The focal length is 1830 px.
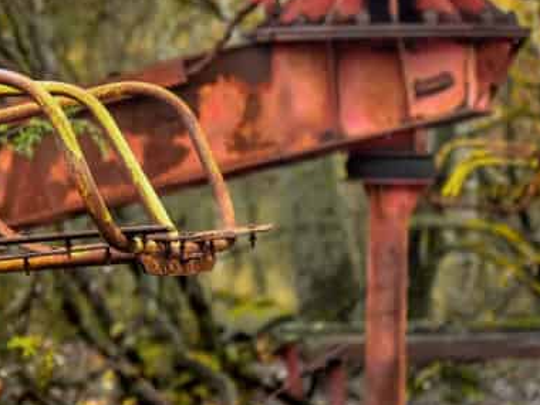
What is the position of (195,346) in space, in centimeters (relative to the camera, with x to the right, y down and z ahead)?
(-57, 110, 1396)

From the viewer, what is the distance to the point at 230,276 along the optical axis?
22580mm

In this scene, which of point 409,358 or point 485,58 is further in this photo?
point 409,358

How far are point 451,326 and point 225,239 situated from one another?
9.02 metres

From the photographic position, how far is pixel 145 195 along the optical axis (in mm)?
4037

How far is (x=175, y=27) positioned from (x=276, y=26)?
34.7 ft

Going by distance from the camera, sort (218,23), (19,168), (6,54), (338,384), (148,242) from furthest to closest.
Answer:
(218,23) → (6,54) → (338,384) → (19,168) → (148,242)

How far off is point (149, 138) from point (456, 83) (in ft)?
4.93

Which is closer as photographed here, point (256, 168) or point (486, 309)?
point (256, 168)

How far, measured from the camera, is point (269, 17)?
827 cm

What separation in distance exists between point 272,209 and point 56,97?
51.4 feet

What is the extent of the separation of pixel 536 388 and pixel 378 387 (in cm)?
785

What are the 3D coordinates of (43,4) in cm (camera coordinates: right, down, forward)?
(-171, -149, 1380)

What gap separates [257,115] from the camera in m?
8.01

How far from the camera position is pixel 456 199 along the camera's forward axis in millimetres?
15764

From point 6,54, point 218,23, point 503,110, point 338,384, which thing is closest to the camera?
point 338,384

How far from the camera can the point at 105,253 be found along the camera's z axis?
14.1ft

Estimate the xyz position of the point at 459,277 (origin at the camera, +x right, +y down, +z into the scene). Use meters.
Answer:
(1.81, 0.72, 17.51)

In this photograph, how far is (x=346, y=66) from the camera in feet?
26.8

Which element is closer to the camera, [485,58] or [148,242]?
[148,242]

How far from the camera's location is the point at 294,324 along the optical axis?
13228 mm

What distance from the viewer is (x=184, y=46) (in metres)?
19.9

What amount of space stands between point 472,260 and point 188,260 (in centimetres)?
1317
